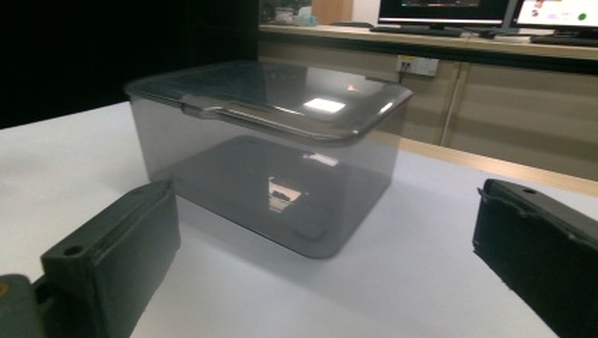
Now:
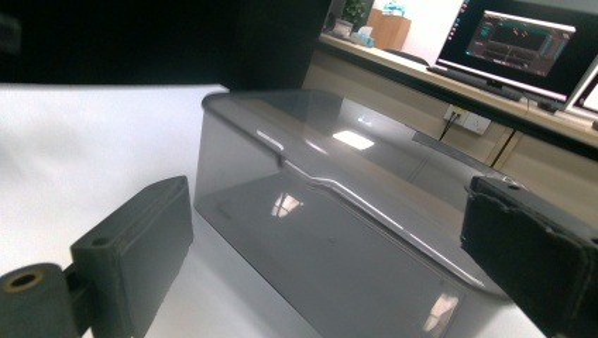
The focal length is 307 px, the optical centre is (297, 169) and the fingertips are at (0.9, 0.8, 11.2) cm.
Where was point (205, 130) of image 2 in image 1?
[133, 111]
